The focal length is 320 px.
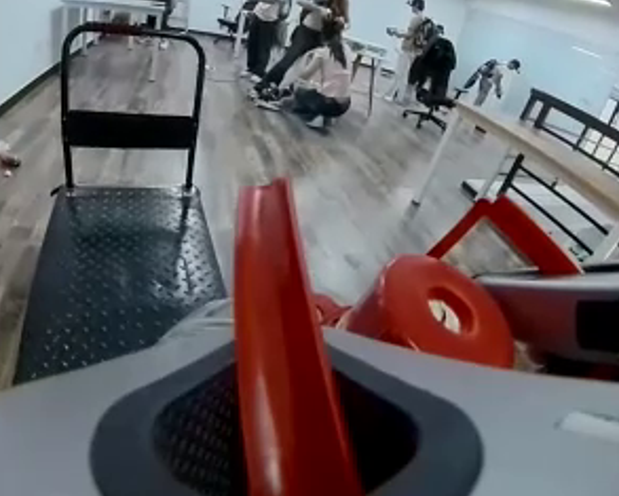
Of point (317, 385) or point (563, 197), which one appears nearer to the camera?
point (317, 385)

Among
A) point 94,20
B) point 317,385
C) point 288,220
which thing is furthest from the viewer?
point 94,20

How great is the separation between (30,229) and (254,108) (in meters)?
2.186

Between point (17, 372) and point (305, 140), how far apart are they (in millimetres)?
2311

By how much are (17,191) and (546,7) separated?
783.1 cm

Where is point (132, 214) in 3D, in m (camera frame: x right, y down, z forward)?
(-0.656, -0.104, 1.069)

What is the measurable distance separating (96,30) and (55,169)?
921 mm

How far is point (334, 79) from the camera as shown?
2.416 meters

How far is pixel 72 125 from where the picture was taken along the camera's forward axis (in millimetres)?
845

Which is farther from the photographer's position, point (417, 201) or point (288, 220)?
point (417, 201)

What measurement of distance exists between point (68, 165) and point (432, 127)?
4111 millimetres

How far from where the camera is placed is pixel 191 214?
118.0cm

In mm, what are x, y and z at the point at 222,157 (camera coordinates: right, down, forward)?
(-544, -563, 1886)

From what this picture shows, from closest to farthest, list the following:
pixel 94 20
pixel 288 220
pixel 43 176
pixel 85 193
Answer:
pixel 288 220
pixel 85 193
pixel 43 176
pixel 94 20

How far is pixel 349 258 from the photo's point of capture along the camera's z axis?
1.548 m

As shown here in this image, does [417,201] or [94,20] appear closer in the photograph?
[417,201]

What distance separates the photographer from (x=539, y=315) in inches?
4.84

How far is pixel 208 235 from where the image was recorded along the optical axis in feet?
3.718

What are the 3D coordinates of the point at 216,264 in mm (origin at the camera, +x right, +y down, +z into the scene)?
(-309, 63, 1052)

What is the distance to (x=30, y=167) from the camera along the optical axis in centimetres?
123.9

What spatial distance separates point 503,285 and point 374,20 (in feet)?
22.079

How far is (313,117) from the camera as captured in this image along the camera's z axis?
265.8 centimetres

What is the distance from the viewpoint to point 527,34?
15.474 ft
